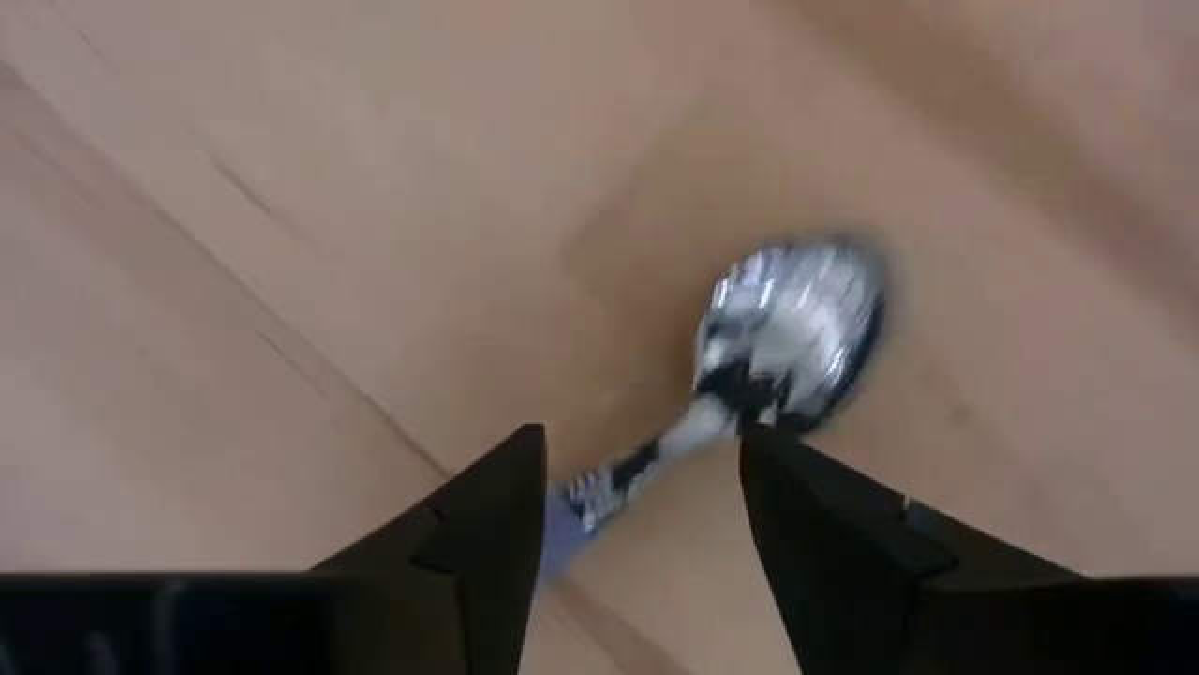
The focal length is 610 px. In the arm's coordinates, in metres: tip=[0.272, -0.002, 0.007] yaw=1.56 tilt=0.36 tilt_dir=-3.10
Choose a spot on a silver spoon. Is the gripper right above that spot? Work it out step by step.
Silver spoon: pixel (759, 385)
Spot straight below the gripper: (646, 428)
Offset right in the image ≈ 0.023 m
Offset up in the image ≈ 0.009 m
Image right, in the arm's axes = (cos(yaw), sin(yaw)) = (cos(1.56), sin(1.56)) = (0.011, 1.000)
Image up, in the arm's axes = (-sin(yaw), cos(yaw)) = (-1.000, 0.011)
Move = offset right × image right + offset up × image up = 0.023 × (0.011, 1.000) + 0.009 × (-1.000, 0.011) = (-0.009, 0.023) m
Target = tip + move = (0.272, -0.002) + (-0.009, 0.023) = (0.263, 0.021) m
Length of the move = √((-0.009)² + 0.023²) = 0.025 m
Lined up (within 0.02 m)? 0.025 ≥ 0.02, so no
